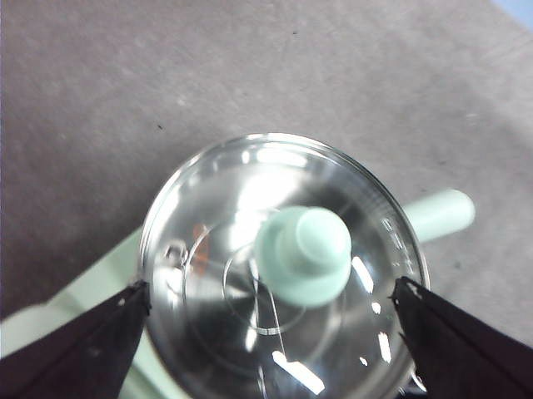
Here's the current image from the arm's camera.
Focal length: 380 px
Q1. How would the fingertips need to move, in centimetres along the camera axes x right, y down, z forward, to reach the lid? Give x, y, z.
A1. (0.4, 0.6, 5.2)

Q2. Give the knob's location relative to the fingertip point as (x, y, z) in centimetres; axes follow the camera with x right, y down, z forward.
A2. (1.3, -0.6, 3.9)

